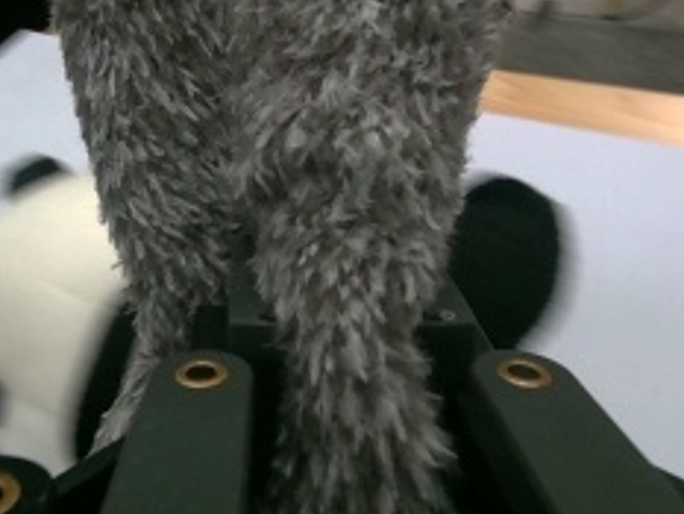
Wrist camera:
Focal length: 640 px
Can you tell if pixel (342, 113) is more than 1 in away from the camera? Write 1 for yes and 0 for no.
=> 1
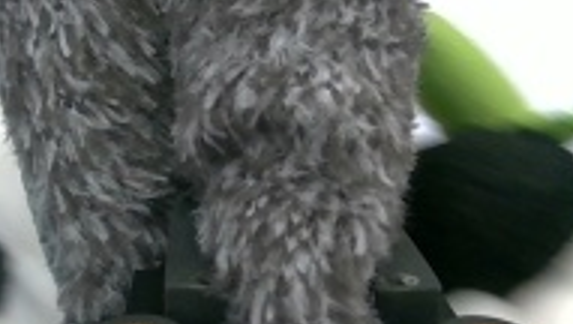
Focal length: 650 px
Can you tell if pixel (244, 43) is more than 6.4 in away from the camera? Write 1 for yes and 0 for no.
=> 0
